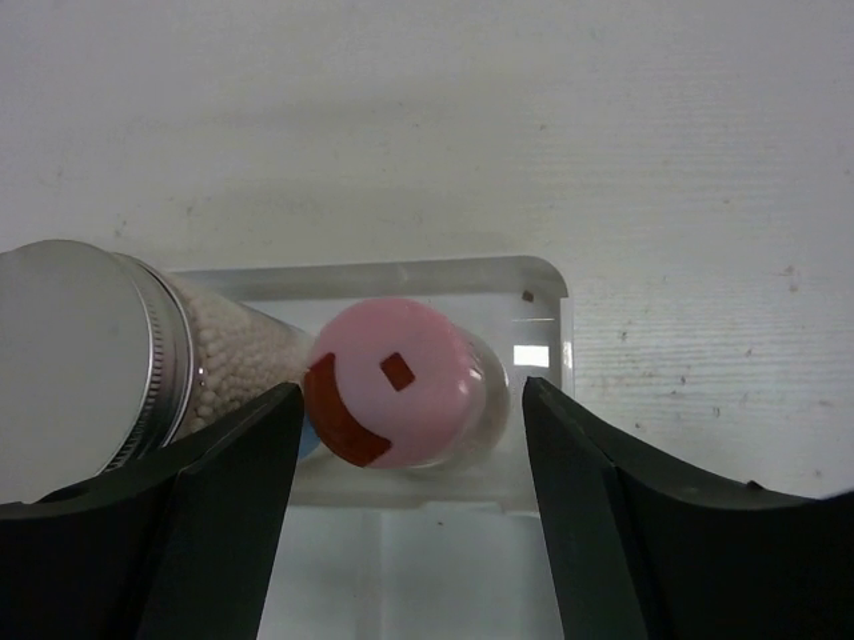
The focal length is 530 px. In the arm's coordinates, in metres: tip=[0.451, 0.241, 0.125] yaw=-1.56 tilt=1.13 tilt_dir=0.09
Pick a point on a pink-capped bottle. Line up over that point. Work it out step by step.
Pink-capped bottle: at (404, 390)
Spot straight below the gripper: (411, 392)
Error right in the image ≈ 0.001 m
Error up in the image ≈ -0.001 m
Image right, in the arm's axes = (cos(yaw), sin(yaw)) = (cos(-1.56), sin(-1.56)) = (0.011, -1.000)
Image up, in the arm's axes = (-sin(yaw), cos(yaw)) = (1.000, 0.011)
Move = error right × image right + error up × image up = 0.001 × (0.011, -1.000) + (-0.001) × (1.000, 0.011) = (-0.001, -0.001) m
Target = tip + move = (0.451, 0.241) + (-0.001, -0.001) = (0.450, 0.240) m
Length of the move = √((-0.001)² + (-0.001)²) = 0.001 m
Already lined up (within 0.02 m)? 0.001 < 0.02, so yes
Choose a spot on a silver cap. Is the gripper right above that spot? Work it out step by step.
Silver cap: at (96, 360)
Spot straight below the gripper: (411, 392)
Error right in the image ≈ -0.054 m
Error up in the image ≈ 0.002 m
Image right, in the arm's axes = (cos(yaw), sin(yaw)) = (cos(-1.56), sin(-1.56)) = (0.011, -1.000)
Image up, in the arm's axes = (-sin(yaw), cos(yaw)) = (1.000, 0.011)
Move = error right × image right + error up × image up = -0.054 × (0.011, -1.000) + 0.002 × (1.000, 0.011) = (0.001, 0.054) m
Target = tip + move = (0.451, 0.241) + (0.001, 0.054) = (0.452, 0.295) m
Length of the move = √(0.001² + 0.054²) = 0.054 m
Lined up (within 0.02 m)? 0.054 ≥ 0.02, so no
